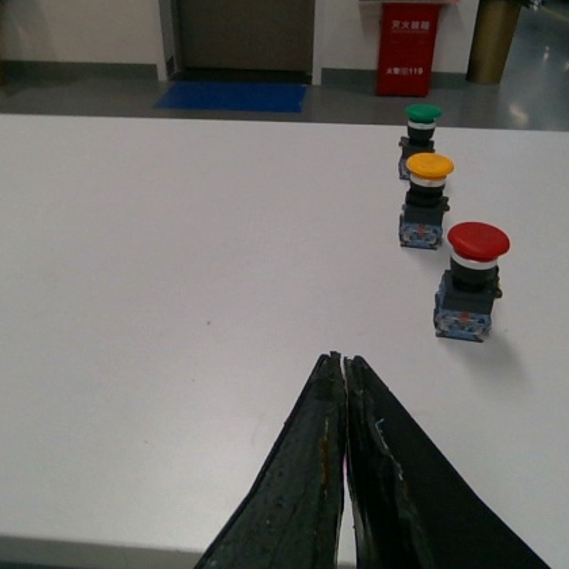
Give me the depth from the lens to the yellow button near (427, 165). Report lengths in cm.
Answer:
It's about 44.1 cm away.
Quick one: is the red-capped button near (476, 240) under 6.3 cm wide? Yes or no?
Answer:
yes
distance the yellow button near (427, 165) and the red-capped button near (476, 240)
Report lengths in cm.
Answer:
It comes to 12.1 cm.
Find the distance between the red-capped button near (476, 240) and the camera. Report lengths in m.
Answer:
Maybe 0.339 m.
